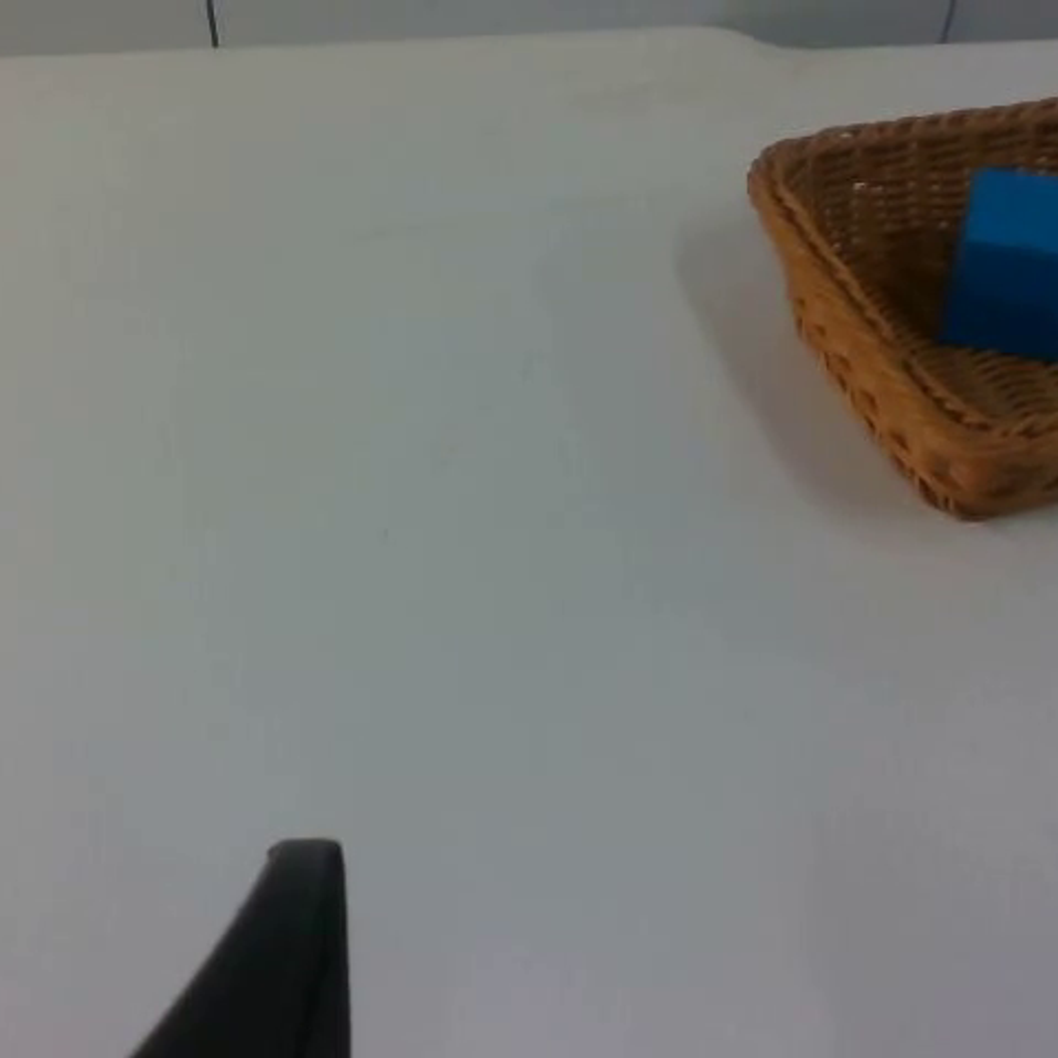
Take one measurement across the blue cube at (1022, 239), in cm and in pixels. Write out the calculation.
Actual span ≈ 6.9 cm
Edges: (1006, 351), (1032, 175)
Apparent span = √((1032 - 1006)² + (351 - 175)²) = 178 px
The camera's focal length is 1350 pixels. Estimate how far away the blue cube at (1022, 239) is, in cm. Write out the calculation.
Depth = focal length · actual span / apparent span = 1350 · 6.9 / 178 = 52.3 cm
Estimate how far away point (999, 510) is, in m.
0.51
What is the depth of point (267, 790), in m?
0.45
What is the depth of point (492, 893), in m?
0.42
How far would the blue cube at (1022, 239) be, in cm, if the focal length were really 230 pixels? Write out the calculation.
Depth = focal length · actual span / apparent span = 230 · 6.9 / 178 = 8.9 cm
